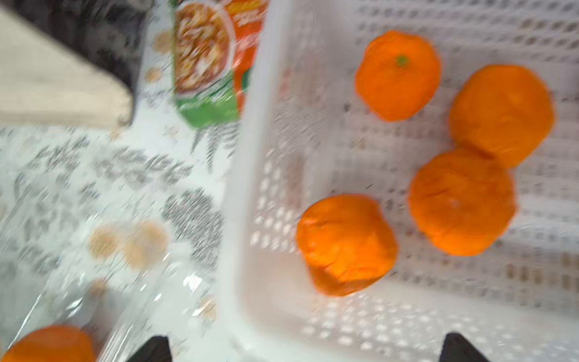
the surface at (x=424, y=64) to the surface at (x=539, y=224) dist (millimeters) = 149
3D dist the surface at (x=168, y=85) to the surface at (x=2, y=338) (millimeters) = 263
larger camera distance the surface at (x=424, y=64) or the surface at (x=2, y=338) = surface at (x=2, y=338)
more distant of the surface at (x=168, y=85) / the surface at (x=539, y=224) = surface at (x=168, y=85)
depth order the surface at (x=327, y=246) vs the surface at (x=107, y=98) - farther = surface at (x=107, y=98)
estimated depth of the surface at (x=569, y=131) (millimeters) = 263
